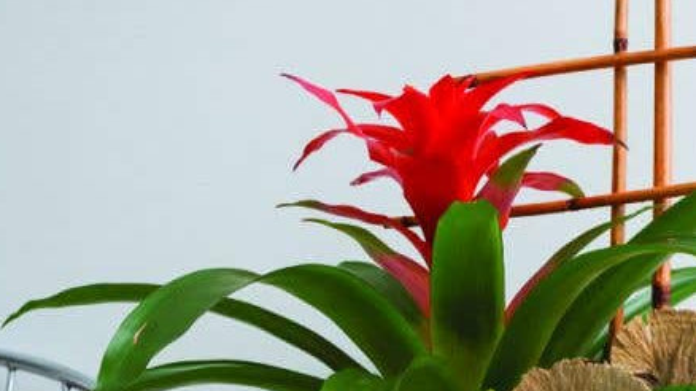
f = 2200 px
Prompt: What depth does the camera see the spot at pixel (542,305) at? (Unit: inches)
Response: 46.7 in

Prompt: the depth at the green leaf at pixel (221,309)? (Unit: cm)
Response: 127.1 cm

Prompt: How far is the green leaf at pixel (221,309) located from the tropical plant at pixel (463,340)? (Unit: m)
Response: 0.163 m

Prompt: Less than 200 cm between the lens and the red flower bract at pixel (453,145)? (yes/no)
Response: yes

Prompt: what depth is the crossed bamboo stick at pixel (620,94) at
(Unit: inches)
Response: 49.9 in

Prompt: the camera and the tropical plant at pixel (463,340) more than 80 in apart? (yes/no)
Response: no

